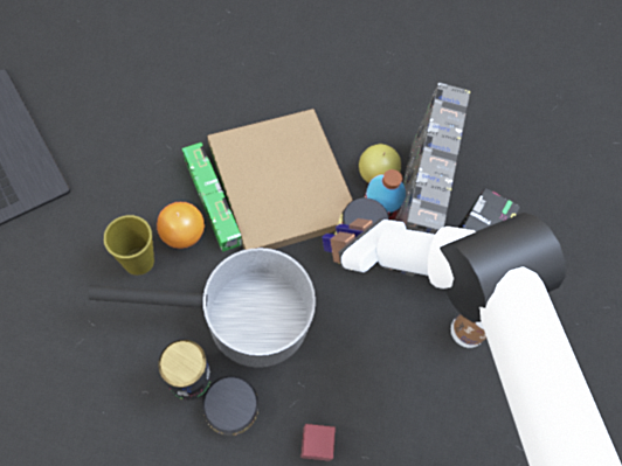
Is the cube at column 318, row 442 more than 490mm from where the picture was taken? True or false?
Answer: True.
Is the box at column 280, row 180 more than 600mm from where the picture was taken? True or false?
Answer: True.
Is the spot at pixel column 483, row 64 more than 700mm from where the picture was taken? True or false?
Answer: True.
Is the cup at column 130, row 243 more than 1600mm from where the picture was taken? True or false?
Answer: False.
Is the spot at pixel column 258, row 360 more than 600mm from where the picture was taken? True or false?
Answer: True.
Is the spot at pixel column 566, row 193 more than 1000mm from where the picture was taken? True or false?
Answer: True.
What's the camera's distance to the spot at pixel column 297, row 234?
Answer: Approx. 1063mm.
